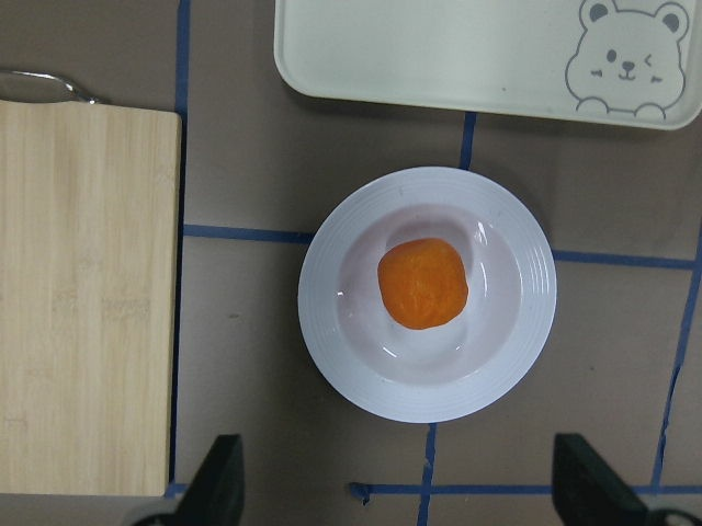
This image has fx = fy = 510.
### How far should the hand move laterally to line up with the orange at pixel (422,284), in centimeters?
right: 3.8 cm

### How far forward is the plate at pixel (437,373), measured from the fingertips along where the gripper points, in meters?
0.292 m

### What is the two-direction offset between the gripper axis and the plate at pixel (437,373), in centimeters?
right: 6.0 cm, down: 7.3 cm

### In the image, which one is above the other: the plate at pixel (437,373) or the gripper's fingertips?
the plate at pixel (437,373)

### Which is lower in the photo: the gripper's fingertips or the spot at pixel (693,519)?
the spot at pixel (693,519)

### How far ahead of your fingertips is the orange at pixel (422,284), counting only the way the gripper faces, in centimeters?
23.2 cm

